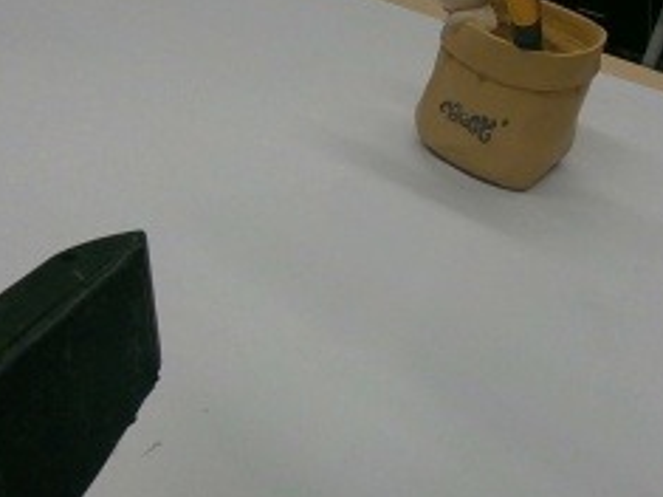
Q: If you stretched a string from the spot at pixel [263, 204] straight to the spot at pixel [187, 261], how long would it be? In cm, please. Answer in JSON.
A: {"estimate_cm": 4.9}
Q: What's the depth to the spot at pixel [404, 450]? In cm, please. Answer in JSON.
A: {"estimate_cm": 20.1}
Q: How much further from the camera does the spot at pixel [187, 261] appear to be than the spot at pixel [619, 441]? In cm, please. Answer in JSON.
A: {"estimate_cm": 5.9}
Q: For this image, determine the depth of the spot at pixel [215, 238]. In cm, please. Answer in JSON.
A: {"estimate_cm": 27.4}
